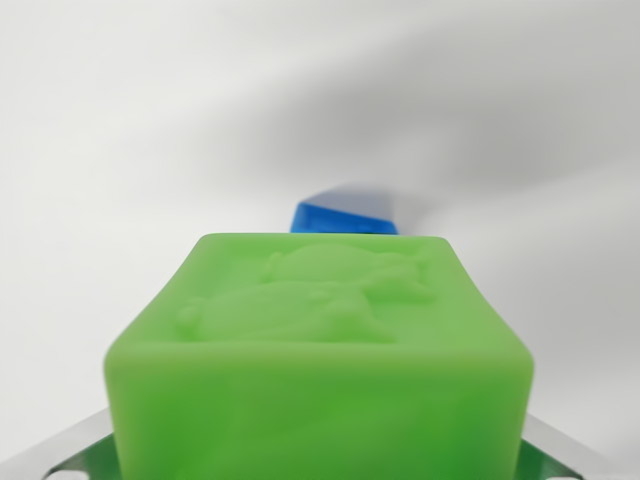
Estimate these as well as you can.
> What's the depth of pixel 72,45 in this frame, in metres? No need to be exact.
0.25 m
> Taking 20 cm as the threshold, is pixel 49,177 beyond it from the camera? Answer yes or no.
yes
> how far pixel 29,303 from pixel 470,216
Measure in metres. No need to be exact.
0.25 m
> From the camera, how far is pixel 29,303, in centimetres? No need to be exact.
29 cm
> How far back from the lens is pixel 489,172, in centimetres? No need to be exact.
26 cm
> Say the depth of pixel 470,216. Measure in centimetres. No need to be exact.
27 cm
